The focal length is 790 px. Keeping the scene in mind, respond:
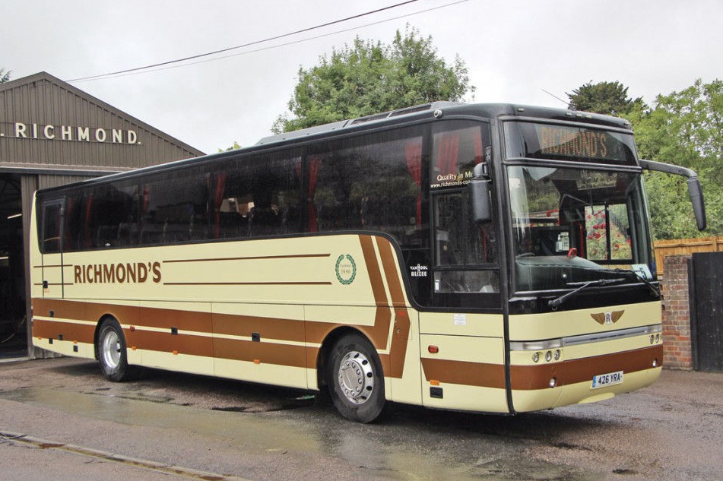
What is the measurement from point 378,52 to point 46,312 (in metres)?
36.6

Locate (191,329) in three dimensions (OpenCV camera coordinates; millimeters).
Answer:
(-2592, 1354, 12093)

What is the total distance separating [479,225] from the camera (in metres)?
7.91

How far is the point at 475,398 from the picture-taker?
26.2 ft

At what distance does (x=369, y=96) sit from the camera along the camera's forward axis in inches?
1588

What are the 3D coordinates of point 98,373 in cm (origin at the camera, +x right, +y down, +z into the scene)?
(-512, 259, 1547)

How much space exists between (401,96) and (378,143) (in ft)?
106

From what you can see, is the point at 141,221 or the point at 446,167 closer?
the point at 446,167

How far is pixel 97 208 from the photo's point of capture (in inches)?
559

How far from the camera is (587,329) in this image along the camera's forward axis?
317 inches

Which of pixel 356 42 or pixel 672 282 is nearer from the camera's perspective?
pixel 672 282

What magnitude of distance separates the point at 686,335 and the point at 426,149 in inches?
261

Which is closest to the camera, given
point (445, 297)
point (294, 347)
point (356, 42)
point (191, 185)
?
point (445, 297)

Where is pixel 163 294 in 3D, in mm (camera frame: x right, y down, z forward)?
(-3139, 857, 12619)

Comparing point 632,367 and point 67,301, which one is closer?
point 632,367

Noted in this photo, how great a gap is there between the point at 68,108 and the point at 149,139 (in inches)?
88.8

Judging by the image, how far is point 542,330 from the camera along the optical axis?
25.0 feet

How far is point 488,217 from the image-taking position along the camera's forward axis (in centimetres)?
763

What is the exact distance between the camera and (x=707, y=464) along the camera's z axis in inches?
277

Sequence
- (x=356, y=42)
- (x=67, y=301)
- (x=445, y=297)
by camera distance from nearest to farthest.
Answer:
1. (x=445, y=297)
2. (x=67, y=301)
3. (x=356, y=42)

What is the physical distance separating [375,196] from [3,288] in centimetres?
2594

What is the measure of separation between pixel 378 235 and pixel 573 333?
7.99 feet

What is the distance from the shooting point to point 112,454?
26.4ft
